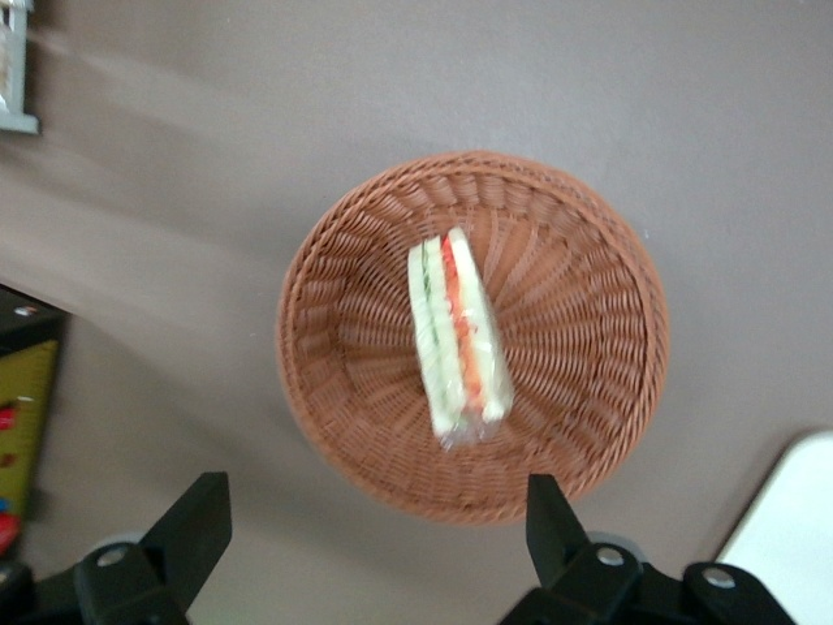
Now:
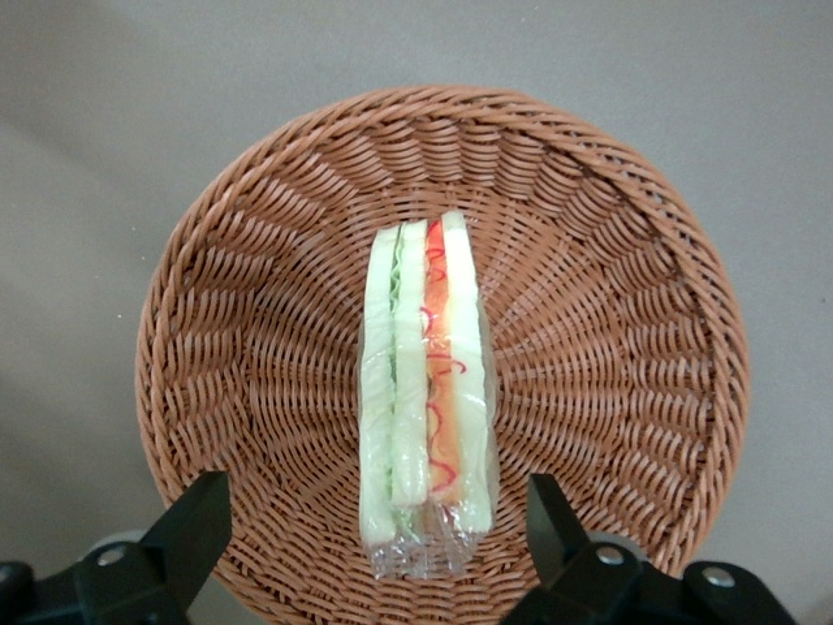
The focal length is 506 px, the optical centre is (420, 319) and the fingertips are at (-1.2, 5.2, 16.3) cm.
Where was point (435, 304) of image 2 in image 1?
[453, 293]
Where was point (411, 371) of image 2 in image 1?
[446, 337]
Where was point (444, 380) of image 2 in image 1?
[466, 339]
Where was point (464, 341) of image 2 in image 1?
[474, 313]
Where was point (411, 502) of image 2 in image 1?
[457, 409]
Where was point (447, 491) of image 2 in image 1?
[476, 400]
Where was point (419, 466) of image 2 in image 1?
[458, 389]
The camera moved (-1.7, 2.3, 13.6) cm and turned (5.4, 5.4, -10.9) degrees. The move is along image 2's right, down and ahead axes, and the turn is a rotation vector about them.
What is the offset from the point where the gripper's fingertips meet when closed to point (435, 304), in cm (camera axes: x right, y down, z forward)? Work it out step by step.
Match in image 1: (453, 293)
Lens distortion: small
With the camera's turn undone = (453, 293) rotated by (-5.4, -5.4, 10.9) degrees = (405, 343)
Parallax in y = 343 - 304 = 39 px
Pixels from centre = 343 - 319 = 24 px
Depth = (focal length × move down - pixels from centre × move ahead) / parallax = (506 × 2.3 - 24 × 13.6) / 39 = (1163.8 - 326.4) / 39 = 837.4 / 39 = 21.5 cm
Right of the camera = (x - centre x) × depth / focal length = (435 - 420) × 21.5 / 506 = 0.6 cm
Down from the camera = (y - centre y) × depth / focal length = (304 - 319) × 21.5 / 506 = -0.6 cm
Offset = (right, down, depth) - fingertips = (0.6, -0.6, 21.5) - (-1.2, 5.2, 16.3) = (1.8, -5.8, 5.2) cm
If I closed now, would that point be between the fingertips? no
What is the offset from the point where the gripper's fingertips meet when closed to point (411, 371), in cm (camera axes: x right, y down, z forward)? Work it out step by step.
Match in image 1: (446, 337)
Lens distortion: small, but the point shifts too little to triangulate reliably
Estimated depth ≈ 19.8 cm
Right of the camera = (x - centre x) × depth / focal length = (411 - 420) × 19.8 / 506 = -0.4 cm
Down from the camera = (y - centre y) × depth / focal length = (371 - 319) × 19.8 / 506 = 2.0 cm
Offset = (right, down, depth) - fingertips = (-0.4, 2.0, 19.8) - (-1.2, 5.2, 16.3) = (0.8, -3.2, 3.5) cm
If I closed now, would that point be between the fingertips? no
